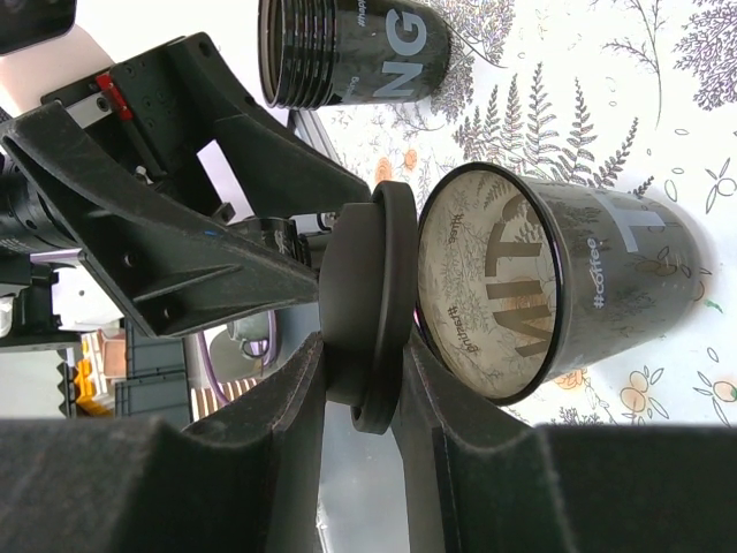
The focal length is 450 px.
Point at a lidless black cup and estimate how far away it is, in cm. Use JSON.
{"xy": [584, 293], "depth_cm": 13.5}
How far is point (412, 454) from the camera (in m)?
0.095
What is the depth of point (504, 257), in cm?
21.8
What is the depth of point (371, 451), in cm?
53.3
